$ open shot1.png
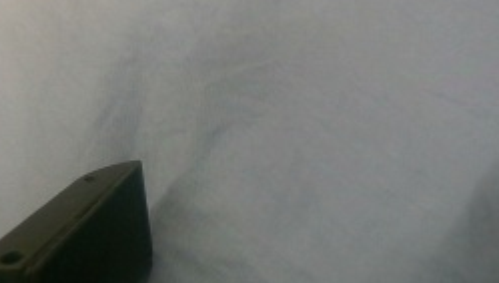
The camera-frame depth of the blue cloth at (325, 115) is 13.1 cm.
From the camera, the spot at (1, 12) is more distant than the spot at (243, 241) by 4.7 cm.
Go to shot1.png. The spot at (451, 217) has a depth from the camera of 11.1 cm.
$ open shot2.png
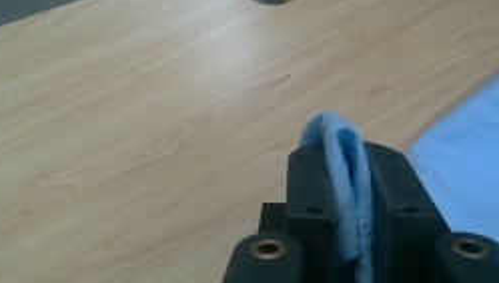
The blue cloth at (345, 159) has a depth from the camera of 10.4 cm.
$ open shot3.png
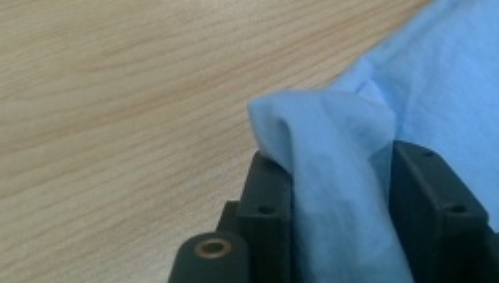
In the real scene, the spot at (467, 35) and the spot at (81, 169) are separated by 11.5 cm, point to point.
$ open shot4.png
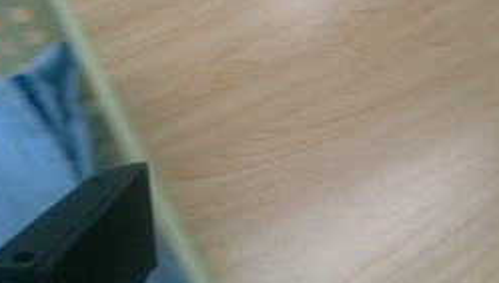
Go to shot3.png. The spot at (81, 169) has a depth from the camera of 11.7 cm.
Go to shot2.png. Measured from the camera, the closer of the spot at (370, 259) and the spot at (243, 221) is the spot at (370, 259).
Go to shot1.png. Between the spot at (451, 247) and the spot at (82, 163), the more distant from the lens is the spot at (82, 163).
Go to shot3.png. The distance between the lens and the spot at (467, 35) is 12.4 cm.
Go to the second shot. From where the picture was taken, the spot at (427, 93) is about 32.5 cm away.
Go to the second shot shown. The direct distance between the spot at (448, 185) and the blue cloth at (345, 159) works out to 19.5 cm.
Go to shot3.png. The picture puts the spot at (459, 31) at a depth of 12.5 cm.
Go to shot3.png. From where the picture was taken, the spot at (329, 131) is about 8.8 cm away.
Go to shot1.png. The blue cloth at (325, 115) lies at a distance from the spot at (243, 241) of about 4.6 cm.
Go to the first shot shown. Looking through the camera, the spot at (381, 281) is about 10.5 cm away.
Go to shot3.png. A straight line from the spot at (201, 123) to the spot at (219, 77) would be 1.7 cm long.
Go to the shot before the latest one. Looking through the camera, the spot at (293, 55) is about 13.8 cm away.
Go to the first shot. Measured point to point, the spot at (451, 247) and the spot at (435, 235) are 0.5 cm apart.
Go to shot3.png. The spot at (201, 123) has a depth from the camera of 12.5 cm.
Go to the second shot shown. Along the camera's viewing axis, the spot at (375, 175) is 9.0 cm out.
